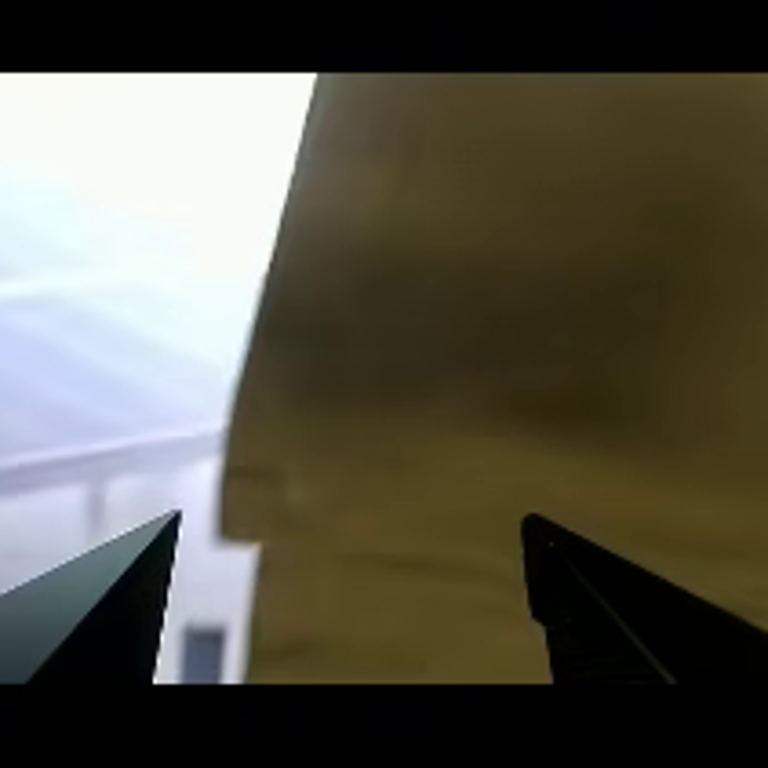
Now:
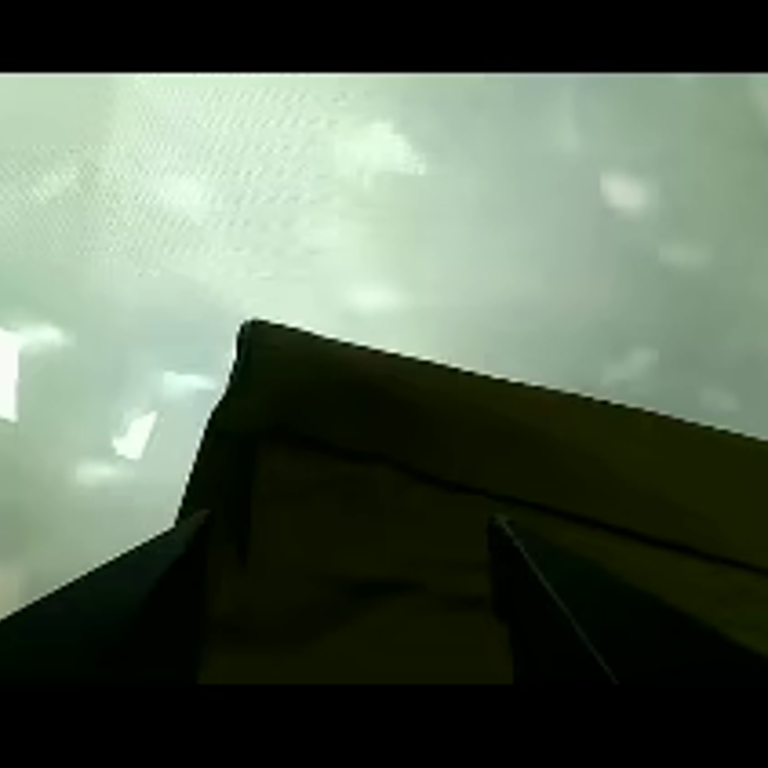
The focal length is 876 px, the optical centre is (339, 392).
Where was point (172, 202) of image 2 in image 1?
[118, 321]
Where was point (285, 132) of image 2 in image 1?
[253, 219]
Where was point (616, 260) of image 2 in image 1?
out of view
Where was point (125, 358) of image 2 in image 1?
[98, 498]
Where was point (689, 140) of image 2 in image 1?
out of view
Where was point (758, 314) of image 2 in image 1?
out of view
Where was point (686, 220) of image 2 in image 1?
out of view
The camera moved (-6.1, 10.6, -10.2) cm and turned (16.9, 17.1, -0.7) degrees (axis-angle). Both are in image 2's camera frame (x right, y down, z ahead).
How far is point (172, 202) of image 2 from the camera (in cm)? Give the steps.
Match in image 1: (118, 321)
Lens distortion: small
Without the rotation = (118, 321) rotated by (-16.9, -17.1, 0.7) degrees = (-204, 588)
Parallax in y = 588 - 202 = 386 px
Pixels from centre = 588 - 392 = 196 px
Depth = (focal length * move down - pixels from centre * move ahead) / parallax = (876 * 10.6 - 196 * (-10.2)) / 386 = (9285.6 - (-1999.2)) / 386 = 11284.8 / 386 = 29.2 cm
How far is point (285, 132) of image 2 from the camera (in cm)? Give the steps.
Match in image 1: (253, 219)
Lens distortion: small
Without the rotation = (253, 219) rotated by (-16.9, -17.1, 0.7) degrees = (-25, 476)
Parallax in y = 476 - 132 = 344 px
Pixels from centre = 476 - 392 = 84 px
Depth = (focal length * move down - pixels from centre * move ahead) / parallax = (876 * 10.6 - 84 * (-10.2)) / 344 = (9285.6 - (-856.8)) / 344 = 10142.4 / 344 = 29.5 cm
